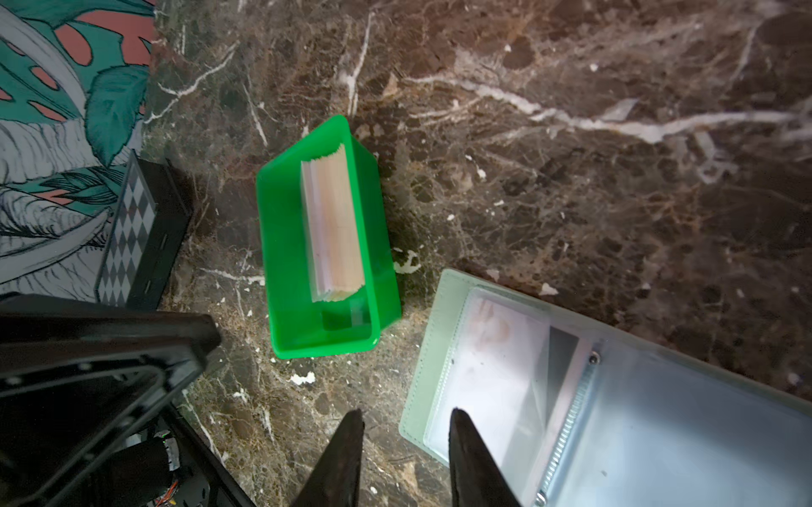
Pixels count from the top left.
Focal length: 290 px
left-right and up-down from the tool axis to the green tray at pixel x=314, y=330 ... 67 millimeters to the left, 58 millimeters down.
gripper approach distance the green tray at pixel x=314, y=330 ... 118 millimeters.
